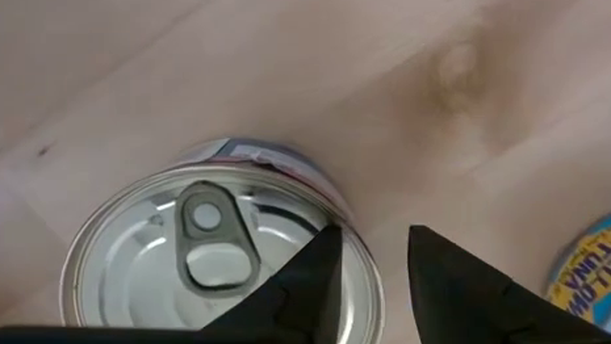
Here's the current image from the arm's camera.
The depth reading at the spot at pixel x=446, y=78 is 13.4 centimetres.
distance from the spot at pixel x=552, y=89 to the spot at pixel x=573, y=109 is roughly 1.0 centimetres
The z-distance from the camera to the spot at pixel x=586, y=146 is 14.0 centimetres.
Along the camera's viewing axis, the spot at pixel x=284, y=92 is 13.7 centimetres out.
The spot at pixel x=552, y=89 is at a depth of 13.4 centimetres.
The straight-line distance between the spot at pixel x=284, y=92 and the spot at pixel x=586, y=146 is 10.4 centimetres.
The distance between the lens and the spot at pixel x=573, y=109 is 13.6 centimetres.
